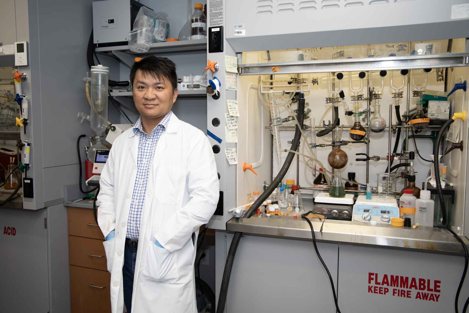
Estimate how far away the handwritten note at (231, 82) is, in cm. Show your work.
Edges: (231, 73), (231, 90)
Real size ≈ 9.5 cm
Size in pixels = 90 − 73 = 17 px
Focal length ≈ 320 px
Distance from the camera = focal length × real size / size in pixels = 320 × 9.5 / 17 = 178.8 cm
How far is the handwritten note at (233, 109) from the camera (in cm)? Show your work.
Edges: (231, 100), (234, 116)
Real size ≈ 9.1 cm
Size in pixels = √((234 − 231)² + (116 − 100)²) = 16 px
Distance from the camera = focal length × real size / size in pixels = 320 × 9.1 / 16 = 182.0 cm
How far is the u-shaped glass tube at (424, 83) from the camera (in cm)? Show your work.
Edges: (421, 70), (421, 90)
Real size ≈ 13.0 cm
Size in pixels = 90 − 70 = 20 px
Distance from the camera = focal length × real size / size in pixels = 320 × 13.0 / 20 = 208.0 cm
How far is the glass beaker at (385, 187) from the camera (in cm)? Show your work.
Edges: (387, 172), (387, 198)
Real size ≈ 16.2 cm
Size in pixels = 198 − 172 = 26 px
Distance from the camera = focal length × real size / size in pixels = 320 × 16.2 / 26 = 199.4 cm
